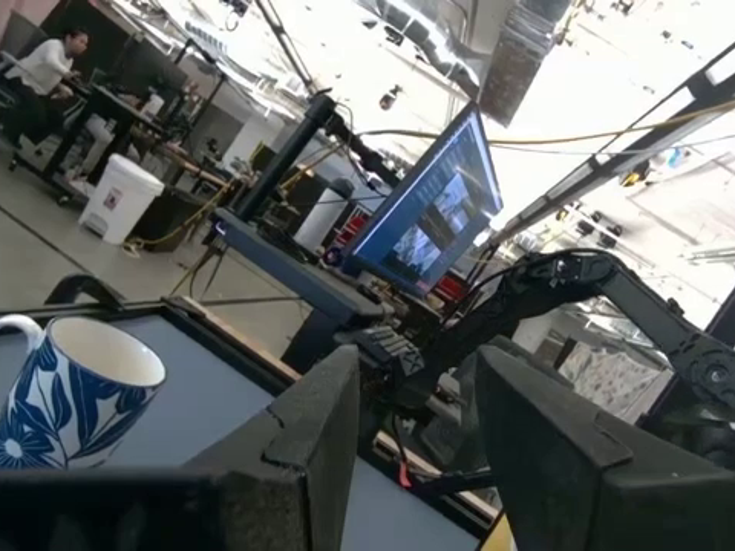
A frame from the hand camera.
[INFO] the surface at x=112, y=355 z distance from camera: 0.34 m
[INFO] the surface at x=117, y=106 z distance from camera: 3.84 m
[INFO] the surface at x=676, y=161 z distance from camera: 3.50 m
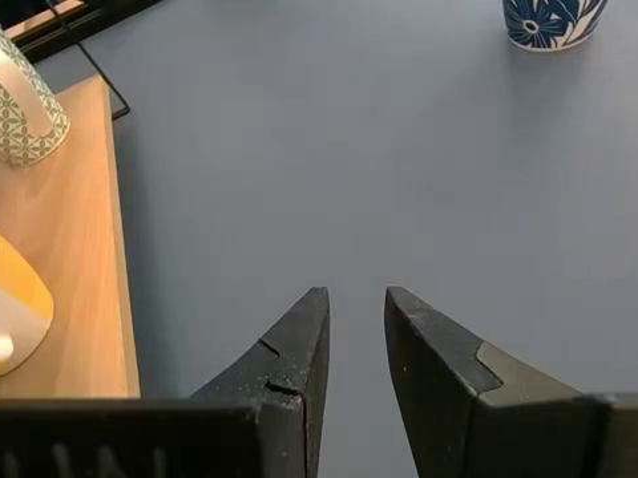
[INFO] the surface at x=481, y=437 z distance from camera: 0.06 m
[INFO] the surface at x=410, y=67 z distance from camera: 0.38 m
[INFO] the surface at x=614, y=33 z distance from camera: 0.32 m
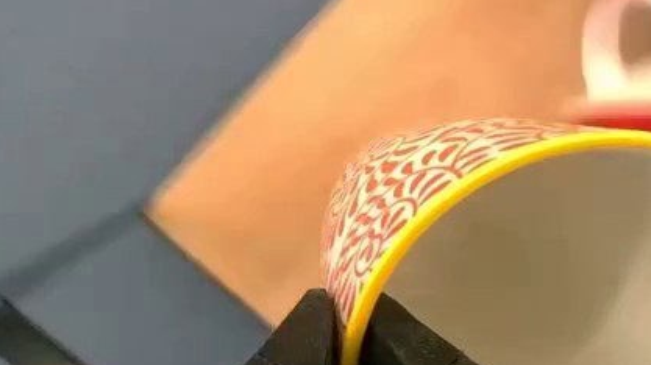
[INFO] the surface at x=203, y=25 z distance from camera: 0.28 m
[INFO] the surface at x=128, y=125 z distance from camera: 0.28 m
[INFO] the surface at x=97, y=183 z distance from camera: 0.28 m
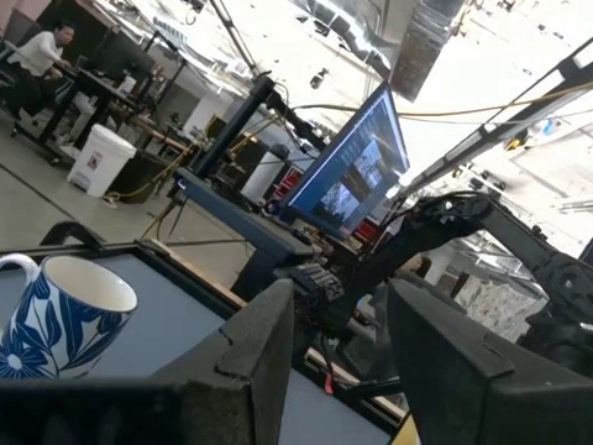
[INFO] the surface at x=434, y=79 z distance from camera: 3.80 m
[INFO] the surface at x=100, y=262 z distance from camera: 0.67 m
[INFO] the surface at x=517, y=177 z distance from camera: 4.35 m
